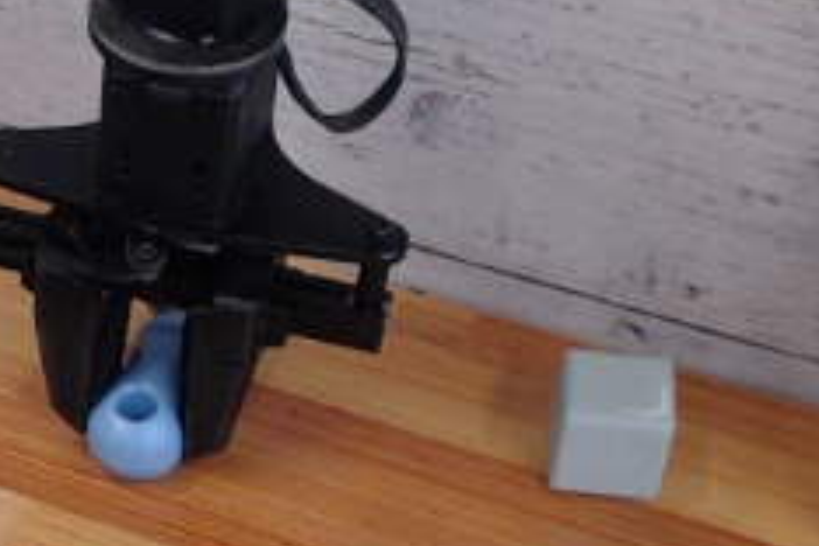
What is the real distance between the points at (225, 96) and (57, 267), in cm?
6.1
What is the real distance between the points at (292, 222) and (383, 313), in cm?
2.9
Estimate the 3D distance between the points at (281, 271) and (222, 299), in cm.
1.4
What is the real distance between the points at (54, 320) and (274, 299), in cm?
5.0
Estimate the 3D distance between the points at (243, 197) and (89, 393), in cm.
6.1
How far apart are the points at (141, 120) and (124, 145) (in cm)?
0.8
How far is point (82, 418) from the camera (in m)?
0.495
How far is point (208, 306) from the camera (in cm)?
45.9
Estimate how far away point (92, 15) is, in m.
0.421
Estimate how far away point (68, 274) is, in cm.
46.3
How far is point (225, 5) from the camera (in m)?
0.405
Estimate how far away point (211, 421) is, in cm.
48.2
